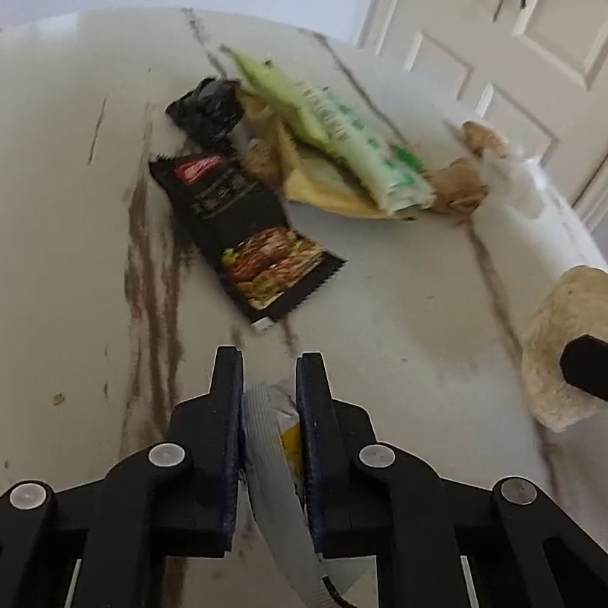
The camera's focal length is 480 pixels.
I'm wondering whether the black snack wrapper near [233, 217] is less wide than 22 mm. Nope
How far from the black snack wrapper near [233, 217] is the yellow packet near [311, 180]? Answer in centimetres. Straight line: 4.7 cm.
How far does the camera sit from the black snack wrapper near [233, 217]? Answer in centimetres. Approximately 23.3 cm.
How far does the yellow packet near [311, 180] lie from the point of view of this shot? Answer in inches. Somewhere near 9.8 in.
